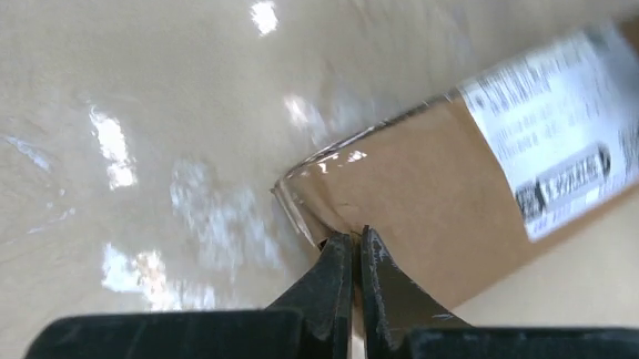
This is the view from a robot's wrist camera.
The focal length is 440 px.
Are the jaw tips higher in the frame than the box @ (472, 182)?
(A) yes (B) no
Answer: B
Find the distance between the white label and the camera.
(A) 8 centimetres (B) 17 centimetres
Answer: B
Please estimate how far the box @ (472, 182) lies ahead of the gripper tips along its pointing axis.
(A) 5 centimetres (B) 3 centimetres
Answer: B
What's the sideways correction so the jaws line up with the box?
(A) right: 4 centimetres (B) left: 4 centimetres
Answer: A
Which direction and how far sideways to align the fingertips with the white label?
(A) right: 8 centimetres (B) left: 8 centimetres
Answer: A
